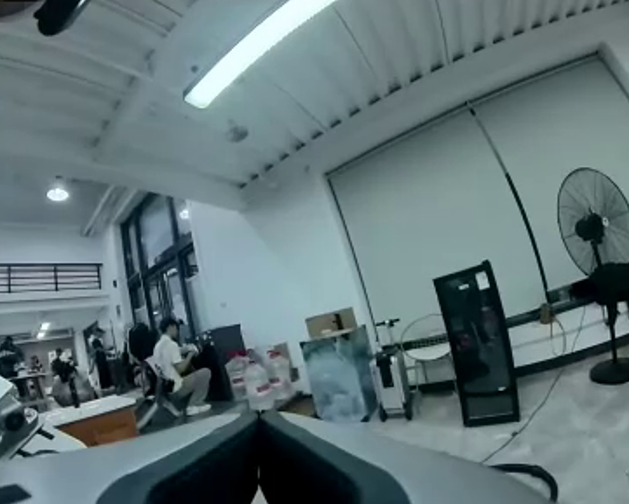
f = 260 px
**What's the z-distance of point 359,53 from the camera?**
205.7 cm

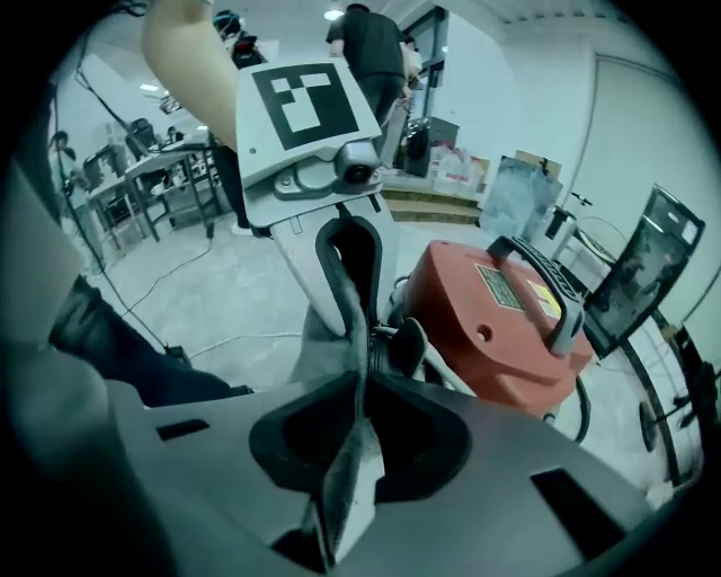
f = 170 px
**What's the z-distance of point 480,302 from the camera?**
11.8 cm

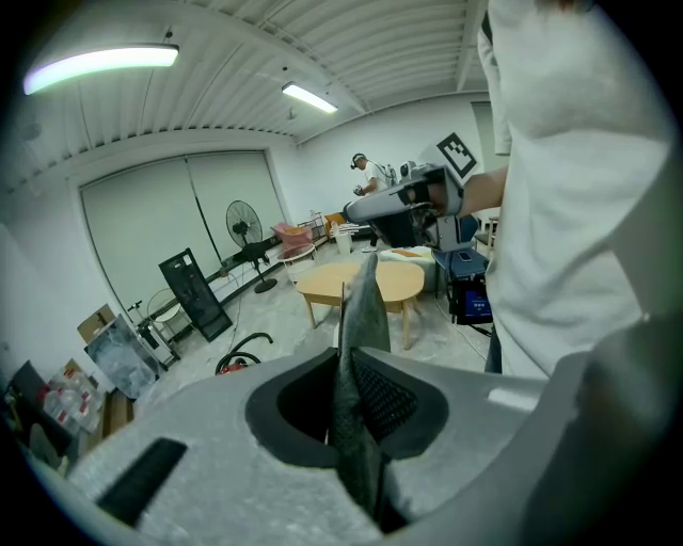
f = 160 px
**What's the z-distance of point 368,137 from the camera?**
295.5 cm

